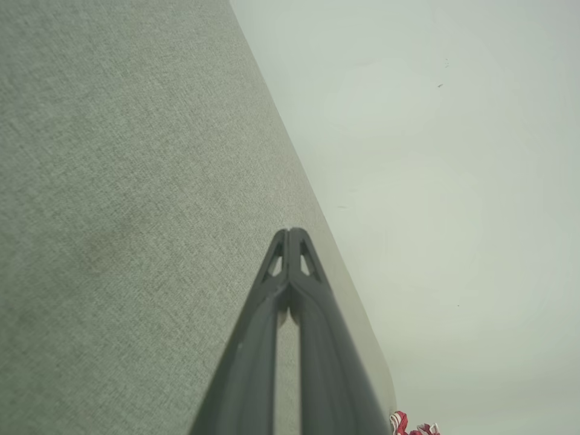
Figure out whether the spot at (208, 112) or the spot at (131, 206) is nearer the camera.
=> The spot at (131, 206).
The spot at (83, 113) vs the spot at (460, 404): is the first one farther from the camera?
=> No.
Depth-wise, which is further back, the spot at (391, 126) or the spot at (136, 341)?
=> The spot at (391, 126).
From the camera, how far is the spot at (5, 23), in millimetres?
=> 130 mm.
